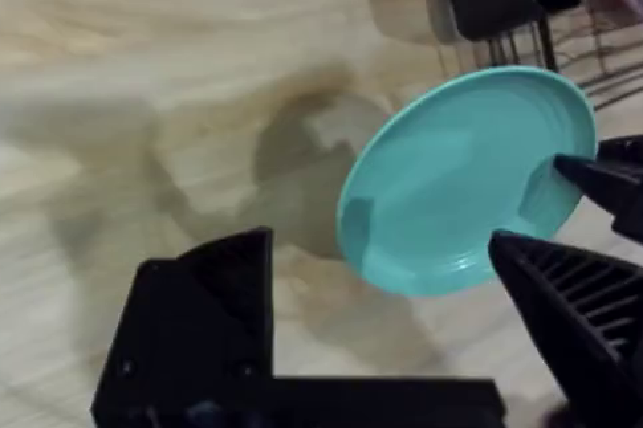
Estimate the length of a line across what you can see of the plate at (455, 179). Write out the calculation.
Actual size: about 17.4 cm
Edge pixels: (347, 260), (584, 99)
Size in pixels = sqrt((584 - 347)^2 + (260 - 99)^2) = 287 px
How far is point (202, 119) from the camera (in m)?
0.42
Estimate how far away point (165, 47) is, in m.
0.40
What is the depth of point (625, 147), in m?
0.33
